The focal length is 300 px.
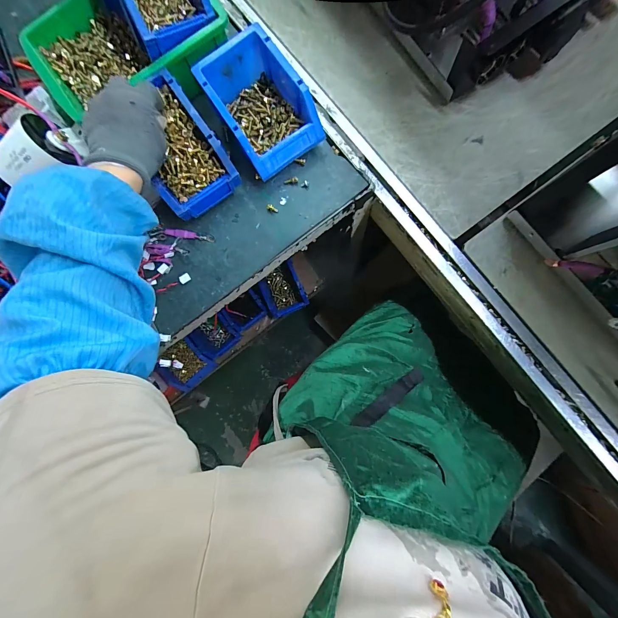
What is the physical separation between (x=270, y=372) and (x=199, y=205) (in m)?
0.838

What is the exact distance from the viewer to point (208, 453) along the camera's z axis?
3.698 ft

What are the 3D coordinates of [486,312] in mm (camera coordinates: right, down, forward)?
(246, 5, 410)

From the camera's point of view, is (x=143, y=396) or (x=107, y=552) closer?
(x=107, y=552)

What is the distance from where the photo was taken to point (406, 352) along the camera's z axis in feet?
1.659

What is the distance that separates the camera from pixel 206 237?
43.9cm

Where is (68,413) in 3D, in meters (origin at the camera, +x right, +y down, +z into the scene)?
(-0.152, 0.066, 0.188)

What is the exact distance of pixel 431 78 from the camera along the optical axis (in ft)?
1.421

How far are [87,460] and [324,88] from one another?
1.762 feet

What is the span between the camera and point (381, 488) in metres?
0.216

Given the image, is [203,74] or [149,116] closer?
[149,116]

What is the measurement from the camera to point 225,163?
386 millimetres

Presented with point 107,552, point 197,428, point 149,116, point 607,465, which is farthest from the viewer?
point 197,428

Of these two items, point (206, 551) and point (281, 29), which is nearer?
point (206, 551)

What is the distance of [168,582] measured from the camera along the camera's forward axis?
0.133 metres

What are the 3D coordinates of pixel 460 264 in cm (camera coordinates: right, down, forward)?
(21.4, -6.3, 41.8)

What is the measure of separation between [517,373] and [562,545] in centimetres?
99.8

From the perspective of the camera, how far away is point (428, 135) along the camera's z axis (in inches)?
17.13

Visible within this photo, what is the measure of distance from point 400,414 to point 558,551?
103.3cm

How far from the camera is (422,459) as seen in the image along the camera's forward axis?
390 mm

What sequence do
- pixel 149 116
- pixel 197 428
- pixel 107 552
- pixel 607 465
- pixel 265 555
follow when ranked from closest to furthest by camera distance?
1. pixel 107 552
2. pixel 265 555
3. pixel 149 116
4. pixel 607 465
5. pixel 197 428

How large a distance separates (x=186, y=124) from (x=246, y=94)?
0.109 metres

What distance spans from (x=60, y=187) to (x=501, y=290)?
0.511m
